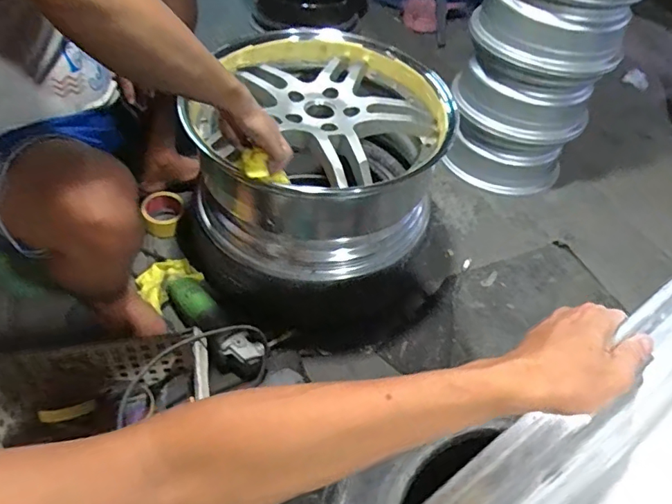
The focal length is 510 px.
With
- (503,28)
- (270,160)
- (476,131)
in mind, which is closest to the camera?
(270,160)

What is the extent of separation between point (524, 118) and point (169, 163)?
85.8 cm

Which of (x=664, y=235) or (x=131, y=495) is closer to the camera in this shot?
(x=131, y=495)

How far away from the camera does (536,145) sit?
129.7 centimetres

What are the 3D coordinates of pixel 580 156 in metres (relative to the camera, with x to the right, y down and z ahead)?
(0.729, -0.285, 1.507)

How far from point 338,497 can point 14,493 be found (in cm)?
48.4

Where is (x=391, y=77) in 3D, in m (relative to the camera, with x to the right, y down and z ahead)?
(0.118, -0.373, 1.082)

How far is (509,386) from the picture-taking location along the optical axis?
0.333 m

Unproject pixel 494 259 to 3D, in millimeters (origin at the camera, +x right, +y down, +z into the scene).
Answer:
(369, 17, 1181)

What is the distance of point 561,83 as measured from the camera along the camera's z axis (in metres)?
1.194

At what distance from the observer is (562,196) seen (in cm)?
134.1

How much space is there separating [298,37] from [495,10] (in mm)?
453

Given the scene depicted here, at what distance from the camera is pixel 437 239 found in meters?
1.196

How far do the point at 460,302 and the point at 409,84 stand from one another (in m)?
0.482

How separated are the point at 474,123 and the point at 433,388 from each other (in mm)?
1062

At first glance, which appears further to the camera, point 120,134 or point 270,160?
point 120,134

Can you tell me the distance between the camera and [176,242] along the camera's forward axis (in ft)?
3.666

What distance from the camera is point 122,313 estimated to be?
3.021 feet

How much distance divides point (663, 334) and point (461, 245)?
79.3 cm

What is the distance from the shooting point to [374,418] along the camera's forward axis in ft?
1.072

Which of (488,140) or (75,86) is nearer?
(75,86)

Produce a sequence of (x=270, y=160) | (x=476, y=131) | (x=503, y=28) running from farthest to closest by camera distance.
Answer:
(x=476, y=131)
(x=503, y=28)
(x=270, y=160)

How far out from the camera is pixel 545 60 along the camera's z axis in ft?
3.842
